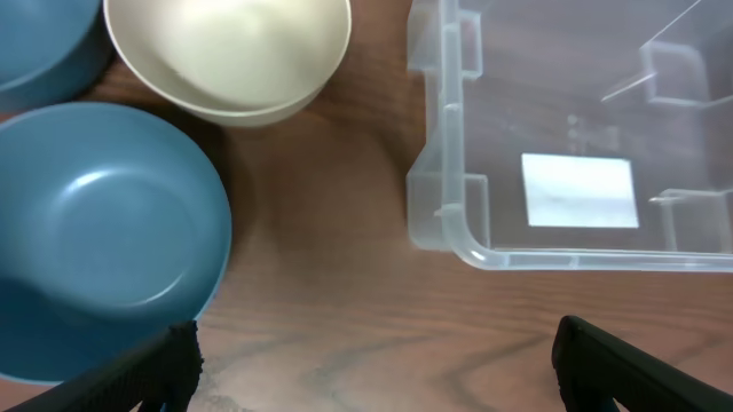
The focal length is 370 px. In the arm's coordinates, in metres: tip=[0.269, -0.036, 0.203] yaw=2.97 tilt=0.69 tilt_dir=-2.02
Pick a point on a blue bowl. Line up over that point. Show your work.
Blue bowl: at (93, 239)
Going straight down, the gripper lands at: (311, 300)
Gap right in the picture ≈ -0.162 m
Gap up in the picture ≈ 0.043 m
Picture right, in the arm's axes = (cos(yaw), sin(yaw)) = (cos(2.97), sin(2.97)) = (-0.985, 0.171)
Picture up, in the arm's axes = (-sin(yaw), cos(yaw)) = (-0.171, -0.985)
Move = gap right × picture right + gap up × picture up = -0.162 × (-0.985, 0.171) + 0.043 × (-0.171, -0.985) = (0.152, -0.070) m
New position = tip + move = (0.269, -0.036) + (0.152, -0.070) = (0.421, -0.106) m
Distance to move = √(0.152² + (-0.070)²) = 0.167 m
Lined up before moving (within 0.02 m)? 0.167 ≥ 0.02, so no
